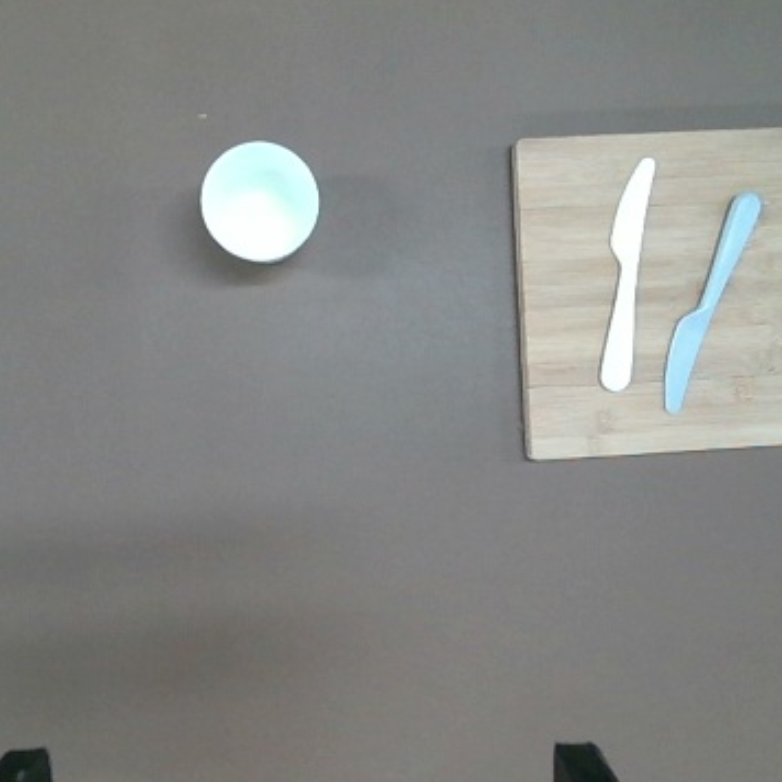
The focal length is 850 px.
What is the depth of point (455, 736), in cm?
66.6
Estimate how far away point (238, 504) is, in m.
0.646
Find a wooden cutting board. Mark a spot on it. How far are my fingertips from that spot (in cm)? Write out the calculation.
Where the fingertips would meet: pixel (302, 761), depth ≈ 16.4 cm
Wooden cutting board: pixel (776, 381), depth ≈ 64.8 cm
Forward = object depth - fingertip depth = 64.8 - 16.4 = 48.4 cm
Right of the fingertips ≈ 33.1 cm
Down from the fingertips ≈ -11.4 cm
Total distance = √(forward² + right² + down²) = √(48.4² + 33.1² + (-11.4)²) = 59.7 cm
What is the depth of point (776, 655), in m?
0.674
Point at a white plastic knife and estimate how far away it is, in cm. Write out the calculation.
Pixel: (613, 372)
Edges: (611, 389), (637, 164)
Apparent size = √((637 - 611)² + (389 - 164)²) = 226 px
True size ≈ 16.8 cm
Depth = focal length × true size / apparent size = 850 × 16.8 / 226 = 63.2 cm
